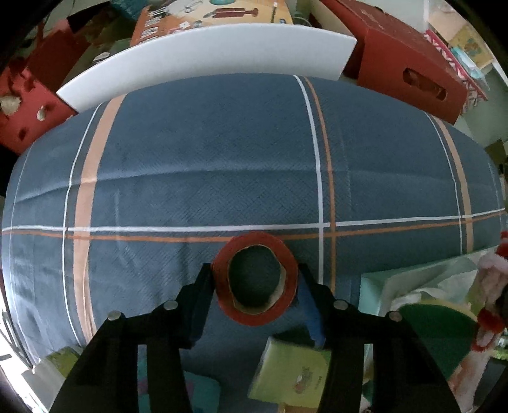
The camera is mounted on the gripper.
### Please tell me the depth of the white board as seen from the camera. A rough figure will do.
16 cm

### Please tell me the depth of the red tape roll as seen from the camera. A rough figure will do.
11 cm

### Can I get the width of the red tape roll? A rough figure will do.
5 cm

